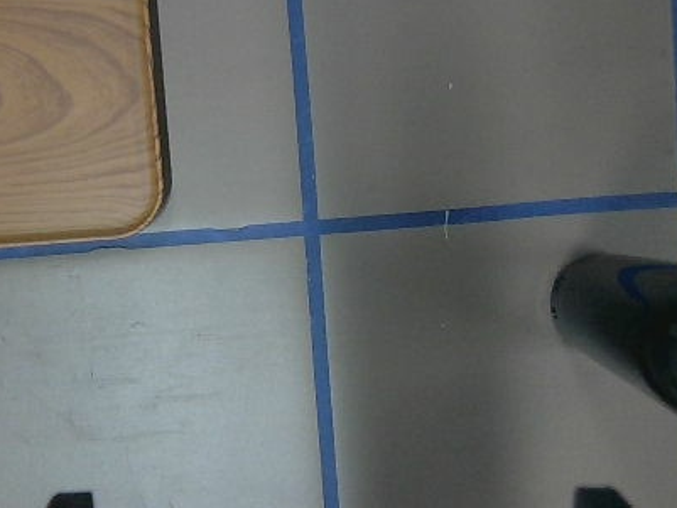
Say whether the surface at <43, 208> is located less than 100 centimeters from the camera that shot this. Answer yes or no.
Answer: Yes.
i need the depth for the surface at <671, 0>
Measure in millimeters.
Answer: 508 millimeters.
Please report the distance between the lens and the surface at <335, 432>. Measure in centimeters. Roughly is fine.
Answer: 52 centimeters.
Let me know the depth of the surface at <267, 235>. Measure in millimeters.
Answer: 510 millimeters.
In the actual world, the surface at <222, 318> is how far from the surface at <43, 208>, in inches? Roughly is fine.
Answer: 5 inches.
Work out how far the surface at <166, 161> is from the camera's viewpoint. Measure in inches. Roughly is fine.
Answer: 20 inches.
